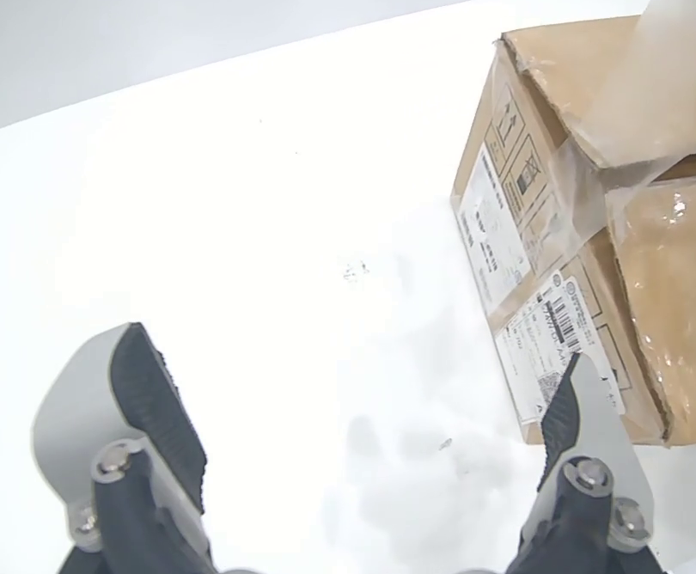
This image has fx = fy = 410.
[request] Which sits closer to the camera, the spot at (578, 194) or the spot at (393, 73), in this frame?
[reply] the spot at (578, 194)
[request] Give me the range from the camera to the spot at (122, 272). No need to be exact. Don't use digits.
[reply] thirty-eight centimetres
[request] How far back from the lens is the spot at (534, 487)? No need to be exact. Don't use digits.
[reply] thirty centimetres
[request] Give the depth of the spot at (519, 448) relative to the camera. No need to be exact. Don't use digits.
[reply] thirty-one centimetres
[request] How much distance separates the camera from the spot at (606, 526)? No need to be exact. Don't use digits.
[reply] seven centimetres
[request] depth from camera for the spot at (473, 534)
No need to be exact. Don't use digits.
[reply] twenty-nine centimetres
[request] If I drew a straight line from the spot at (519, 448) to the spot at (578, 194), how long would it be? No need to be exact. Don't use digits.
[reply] twenty-one centimetres
